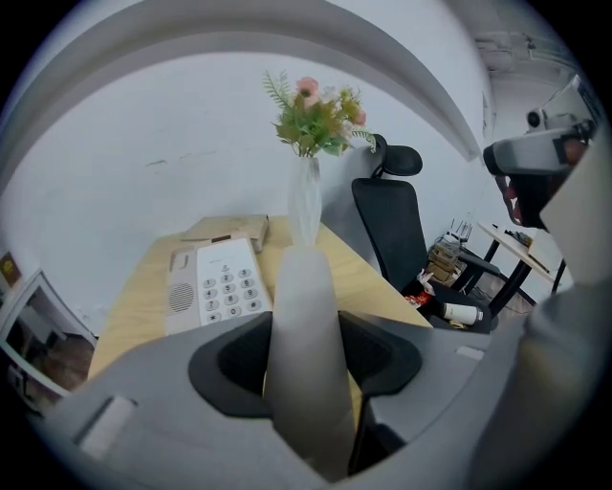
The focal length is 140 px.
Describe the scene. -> A gripper reaches toward a light wooden-coloured table against a white wall, with a white keypad phone, a flat tan object and a white vase of artificial-looking flowers on it. To the right is a black office chair with some items on its seat, and another table stands beyond it. Part of another device is visible at the upper right.
I'm trying to figure out if the point at (300, 315) or the surface at (195, 130) is closer to the camera. Which? -> The point at (300, 315)
How far apart, point to point, are the point at (300, 315) and the flat tan box at (229, 227)? A rough figure will do. Say it as you would aloud. -> Thirty-six centimetres
Of the surface at (182, 256) and the surface at (226, 119), is the latter farther from the camera? -> Yes
distance camera the flat tan box at (229, 227)
A rough figure will do. Say it as you would aloud. -> Thirty-seven centimetres
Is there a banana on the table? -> No, there isn't one.
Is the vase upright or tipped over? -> The vase is standing upright.
